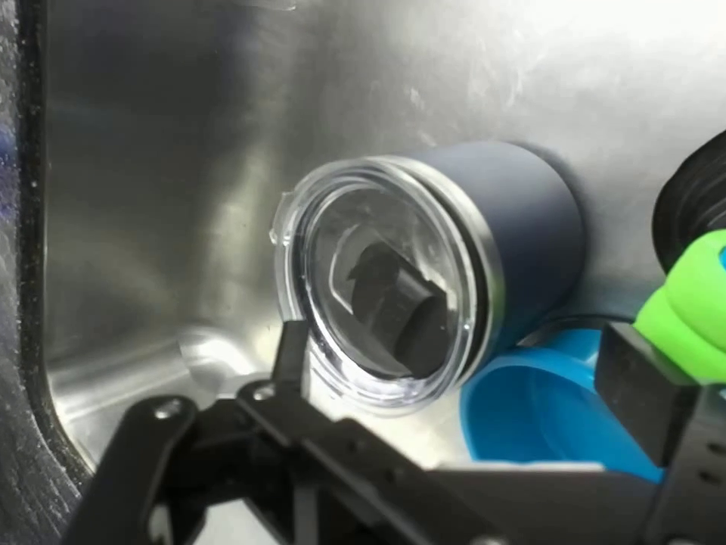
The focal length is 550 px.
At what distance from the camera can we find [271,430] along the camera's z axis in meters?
0.10

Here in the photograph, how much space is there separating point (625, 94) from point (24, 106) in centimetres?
26.5

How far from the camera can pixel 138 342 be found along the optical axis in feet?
1.25

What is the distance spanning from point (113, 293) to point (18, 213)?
0.08 metres

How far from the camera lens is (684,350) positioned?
0.492 ft

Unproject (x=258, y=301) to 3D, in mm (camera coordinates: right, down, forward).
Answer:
(-73, 20, 385)

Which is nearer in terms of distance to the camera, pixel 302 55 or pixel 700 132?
pixel 700 132

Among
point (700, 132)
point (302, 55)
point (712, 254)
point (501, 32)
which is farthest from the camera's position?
point (302, 55)

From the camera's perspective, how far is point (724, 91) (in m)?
0.20

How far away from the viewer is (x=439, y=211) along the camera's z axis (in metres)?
0.16

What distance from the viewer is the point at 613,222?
232 mm

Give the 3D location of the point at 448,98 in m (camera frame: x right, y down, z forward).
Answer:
(0.041, -0.083, 0.265)

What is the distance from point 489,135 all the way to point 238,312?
0.22 metres

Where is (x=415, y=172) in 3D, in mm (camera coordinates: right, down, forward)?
(16, -31, 171)

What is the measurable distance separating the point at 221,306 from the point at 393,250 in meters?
0.25

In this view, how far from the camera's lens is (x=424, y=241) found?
17.2 cm

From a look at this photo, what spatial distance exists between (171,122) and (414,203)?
0.21 meters

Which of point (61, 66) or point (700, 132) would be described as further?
point (61, 66)

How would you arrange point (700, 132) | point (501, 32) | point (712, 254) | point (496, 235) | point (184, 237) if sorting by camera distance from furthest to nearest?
point (184, 237) > point (501, 32) > point (700, 132) > point (496, 235) > point (712, 254)

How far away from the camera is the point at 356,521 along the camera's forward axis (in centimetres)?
8.4

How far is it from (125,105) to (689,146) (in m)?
0.27

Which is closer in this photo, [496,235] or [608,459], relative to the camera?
[496,235]

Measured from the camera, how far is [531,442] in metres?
0.27
